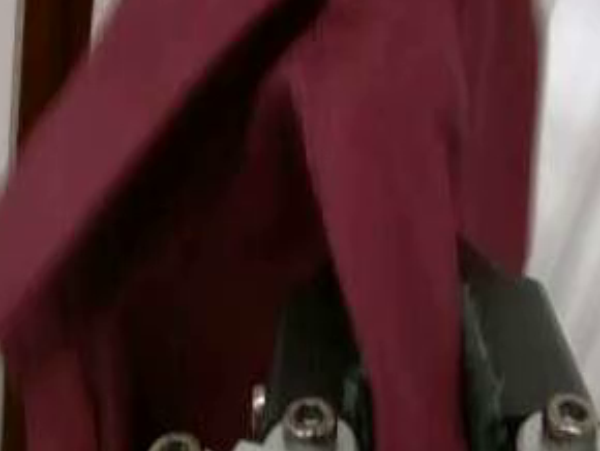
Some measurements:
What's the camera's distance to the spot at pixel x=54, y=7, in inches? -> Its depth is about 11.9 inches.
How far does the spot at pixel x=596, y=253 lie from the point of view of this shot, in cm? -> Approximately 54.4 centimetres.
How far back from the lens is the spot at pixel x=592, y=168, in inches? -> 21.0 inches.
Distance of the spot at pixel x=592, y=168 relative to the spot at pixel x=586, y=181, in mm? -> Just about 10 millimetres.
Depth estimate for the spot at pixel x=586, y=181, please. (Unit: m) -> Close to 0.539 metres.
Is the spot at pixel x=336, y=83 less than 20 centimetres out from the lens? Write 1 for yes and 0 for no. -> 1
